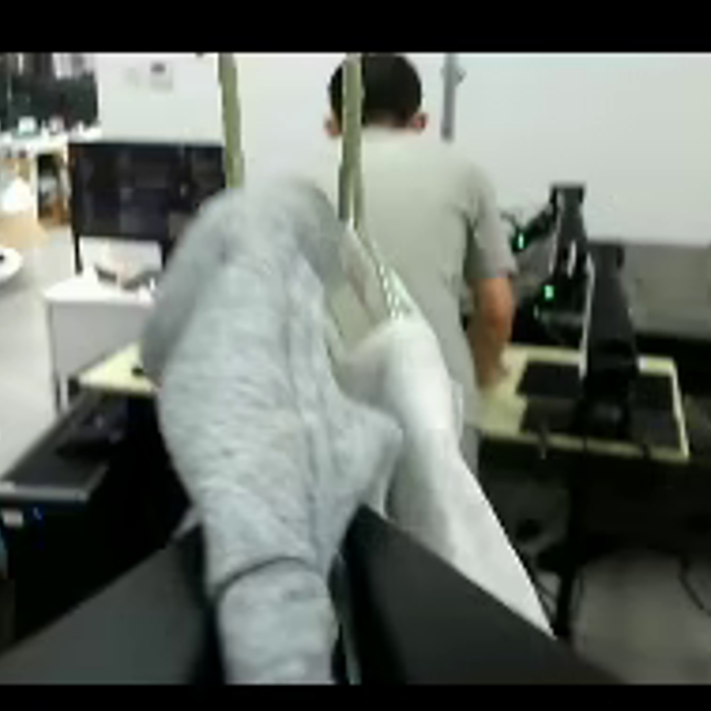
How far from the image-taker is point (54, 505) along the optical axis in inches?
55.47

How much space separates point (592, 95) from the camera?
2780 mm

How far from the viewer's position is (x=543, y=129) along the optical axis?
9.239 feet

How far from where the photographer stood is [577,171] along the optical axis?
2.845 metres

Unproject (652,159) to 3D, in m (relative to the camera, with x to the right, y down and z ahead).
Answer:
(0.921, -0.605, 2.824)

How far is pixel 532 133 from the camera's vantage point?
2820 millimetres

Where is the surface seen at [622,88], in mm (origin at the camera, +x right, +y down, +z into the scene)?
(807, -809, 2767)

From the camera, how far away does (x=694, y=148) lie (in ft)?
9.210

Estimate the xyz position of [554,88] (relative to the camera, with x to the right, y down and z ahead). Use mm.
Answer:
(608, -818, 2779)

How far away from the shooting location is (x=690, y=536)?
2405mm

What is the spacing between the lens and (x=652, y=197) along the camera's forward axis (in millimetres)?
2856

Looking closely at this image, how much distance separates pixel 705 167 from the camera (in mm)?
2822
